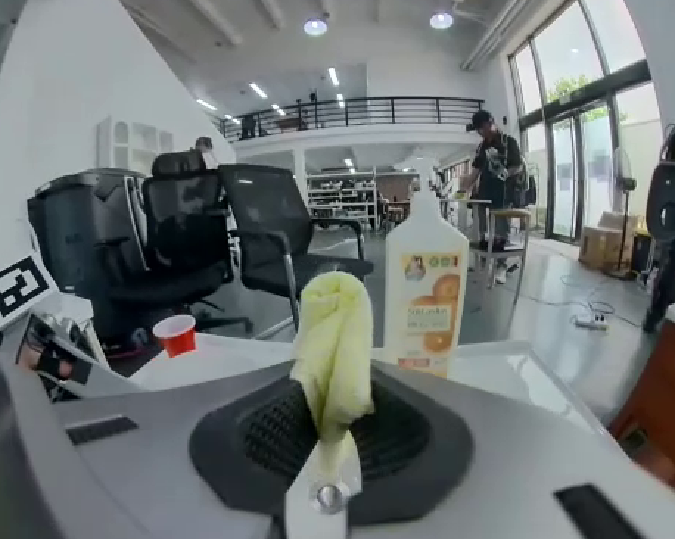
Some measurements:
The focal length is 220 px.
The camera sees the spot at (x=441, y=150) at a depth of 5174 millimeters.
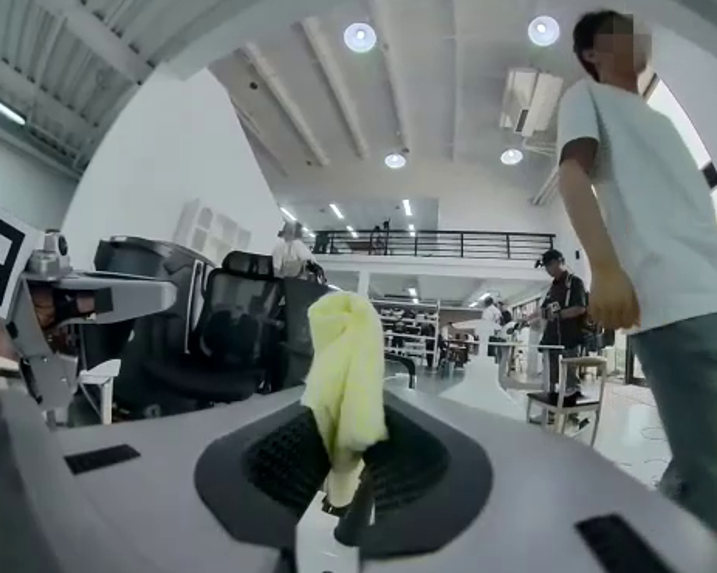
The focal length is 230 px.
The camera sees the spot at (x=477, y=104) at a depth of 3754 millimeters.
